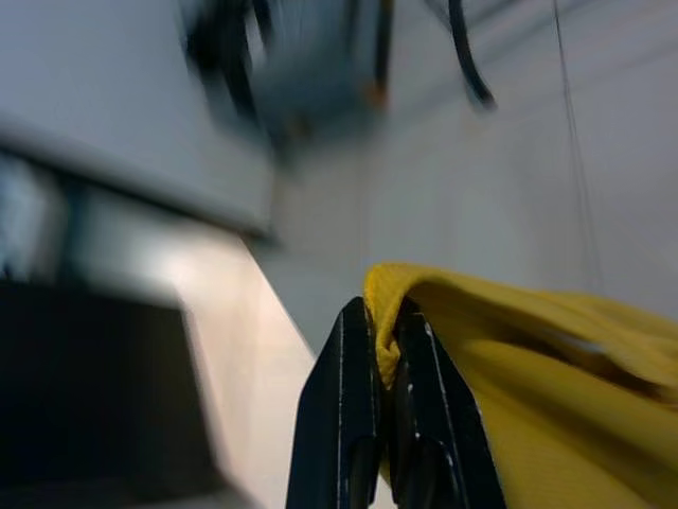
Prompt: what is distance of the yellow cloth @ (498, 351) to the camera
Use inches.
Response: 4.1

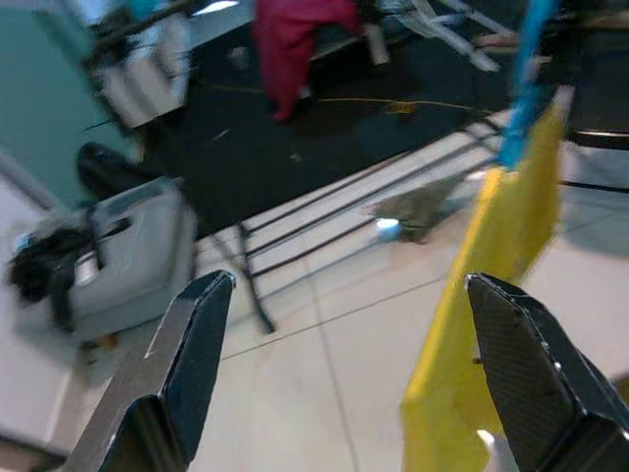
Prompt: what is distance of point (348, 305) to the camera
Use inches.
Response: 46.7

